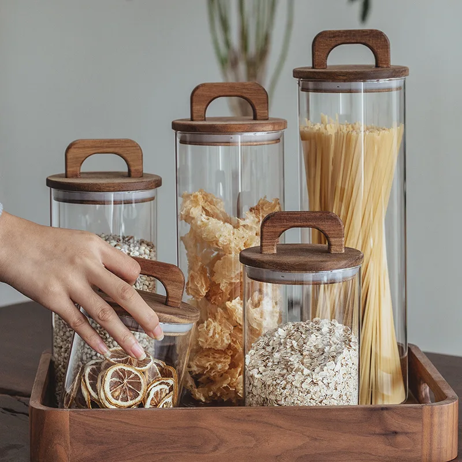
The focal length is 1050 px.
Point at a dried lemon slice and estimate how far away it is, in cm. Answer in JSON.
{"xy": [129, 360], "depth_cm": 89.0}
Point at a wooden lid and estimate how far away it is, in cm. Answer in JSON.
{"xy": [301, 250], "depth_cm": 89.7}
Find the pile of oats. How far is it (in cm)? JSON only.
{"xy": [303, 366], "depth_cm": 86.5}
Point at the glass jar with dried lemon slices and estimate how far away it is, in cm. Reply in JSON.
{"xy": [129, 370], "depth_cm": 87.9}
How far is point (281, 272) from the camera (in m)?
0.872
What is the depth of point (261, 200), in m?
1.010
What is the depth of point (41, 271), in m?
0.837
